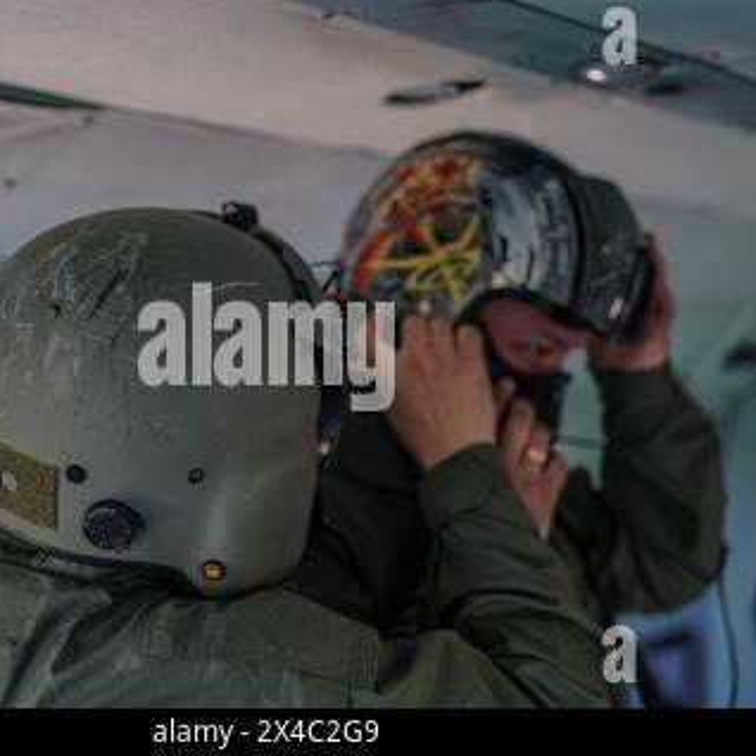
What distance separates the olive green flight suit near (210, 645) from the camera (feet)? Roughly is fine.
4
Need the painted helmet with yellow design near (498, 236)'s length. Give it in feet. Roughly is fine.
1
